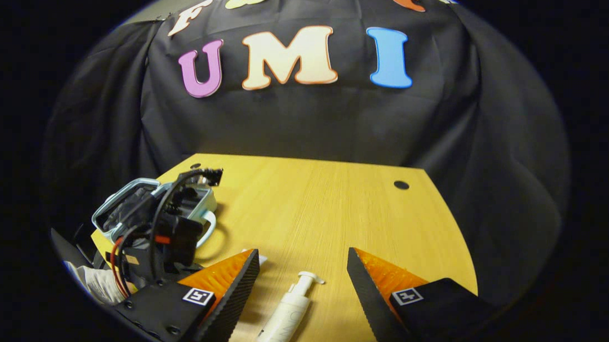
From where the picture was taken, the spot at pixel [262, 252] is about 13.4 inches away.
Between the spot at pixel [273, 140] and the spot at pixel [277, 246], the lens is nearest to the spot at pixel [277, 246].
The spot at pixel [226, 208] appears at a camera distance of 18.8 inches.
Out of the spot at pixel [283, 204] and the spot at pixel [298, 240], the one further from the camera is the spot at pixel [283, 204].
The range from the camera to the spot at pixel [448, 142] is 22.3 inches.
